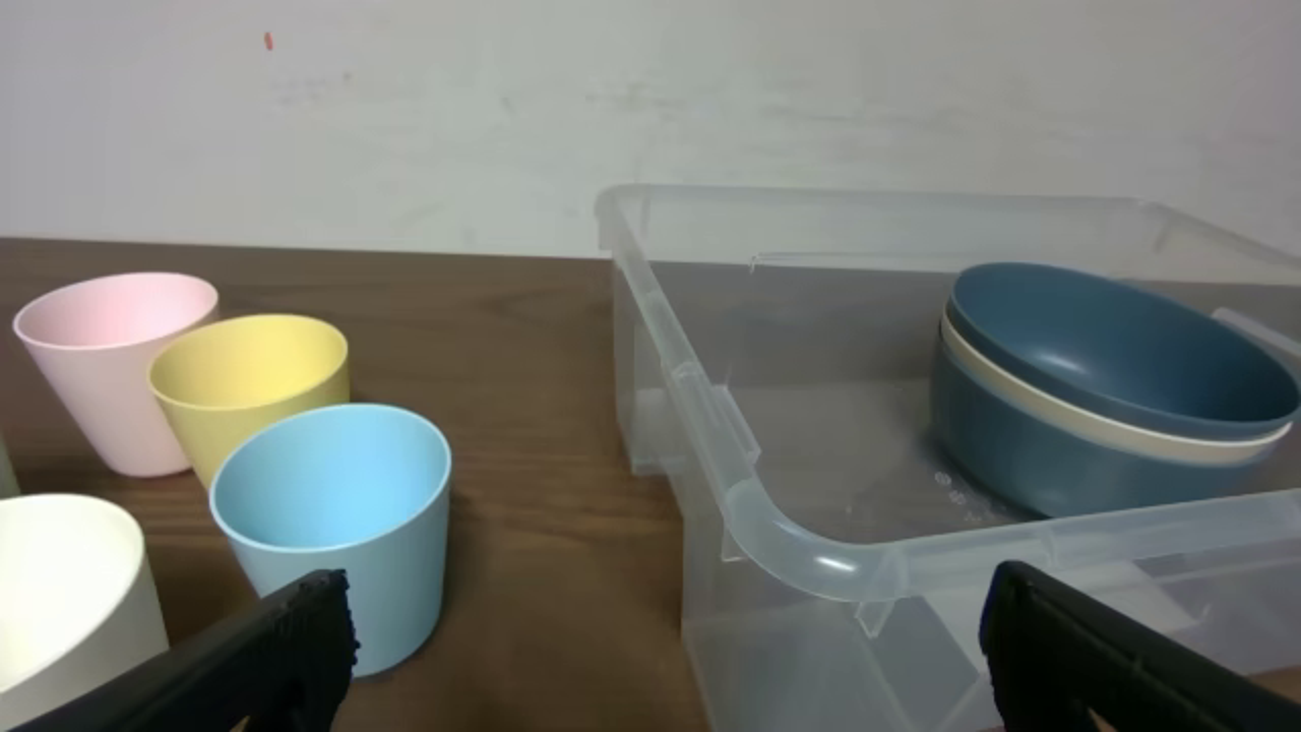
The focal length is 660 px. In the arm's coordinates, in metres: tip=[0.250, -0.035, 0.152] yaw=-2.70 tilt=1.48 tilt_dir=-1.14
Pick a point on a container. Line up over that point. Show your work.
Container: pixel (783, 285)
Spot straight below the gripper: below the picture
Gap right in the picture ~ 0.092 m
Gap up in the picture ~ 0.318 m
Picture right, in the arm's axes = (cos(yaw), sin(yaw)) = (cos(-2.70), sin(-2.70)) = (-0.904, -0.427)
Picture up, in the arm's axes = (-sin(yaw), cos(yaw)) = (0.427, -0.904)
Move = gap right * picture right + gap up * picture up = 0.092 * (-0.904, -0.427) + 0.318 * (0.427, -0.904) = (0.053, -0.327) m
Goal = tip + move = (0.250, -0.035) + (0.053, -0.327) = (0.303, -0.362) m
Length of the move = sqrt(0.053**2 + (-0.327)**2) = 0.331 m
Lined up before the move (within 0.02 m)? 0.331 >= 0.02, so no
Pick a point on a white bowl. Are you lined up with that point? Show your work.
White bowl: pixel (1149, 444)
Spot straight below the gripper: below the picture
Gap right in the picture ~ 0.243 m
Gap up in the picture ~ 0.178 m
Picture right, in the arm's axes = (cos(yaw), sin(yaw)) = (cos(-2.70), sin(-2.70)) = (-0.904, -0.427)
Picture up, in the arm's axes = (-sin(yaw), cos(yaw)) = (0.427, -0.904)
Move = gap right * picture right + gap up * picture up = 0.243 * (-0.904, -0.427) + 0.178 * (0.427, -0.904) = (-0.144, -0.265) m
Goal = tip + move = (0.250, -0.035) + (-0.144, -0.265) = (0.106, -0.300) m
Length of the move = sqrt((-0.144)**2 + (-0.265)**2) = 0.302 m
Lined up (within 0.02 m)? 0.302 >= 0.02, so no
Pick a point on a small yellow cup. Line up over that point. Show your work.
Small yellow cup: pixel (251, 369)
Spot straight below the gripper: below the picture
Gap right in the picture ~ -0.180 m
Gap up in the picture ~ 0.204 m
Picture right, in the arm's axes = (cos(yaw), sin(yaw)) = (cos(-2.70), sin(-2.70)) = (-0.904, -0.427)
Picture up, in the arm's axes = (-sin(yaw), cos(yaw)) = (0.427, -0.904)
Move = gap right * picture right + gap up * picture up = -0.180 * (-0.904, -0.427) + 0.204 * (0.427, -0.904) = (0.250, -0.108) m
Goal = tip + move = (0.250, -0.035) + (0.250, -0.108) = (0.500, -0.143) m
Length of the move = sqrt(0.250**2 + (-0.108)**2) = 0.272 m
Lined up before the move (within 0.02 m)? 0.272 >= 0.02, so no
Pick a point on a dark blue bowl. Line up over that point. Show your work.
Dark blue bowl: pixel (1100, 342)
Spot straight below the gripper: below the picture
Gap right in the picture ~ 0.299 m
Gap up in the picture ~ 0.302 m
Picture right, in the arm's axes = (cos(yaw), sin(yaw)) = (cos(-2.70), sin(-2.70)) = (-0.904, -0.427)
Picture up, in the arm's axes = (-sin(yaw), cos(yaw)) = (0.427, -0.904)
Move = gap right * picture right + gap up * picture up = 0.299 * (-0.904, -0.427) + 0.302 * (0.427, -0.904) = (-0.141, -0.401) m
Goal = tip + move = (0.250, -0.035) + (-0.141, -0.401) = (0.109, -0.436) m
Length of the move = sqrt((-0.141)**2 + (-0.401)**2) = 0.425 m
Lined up before the move (within 0.02 m)? 0.425 >= 0.02, so no
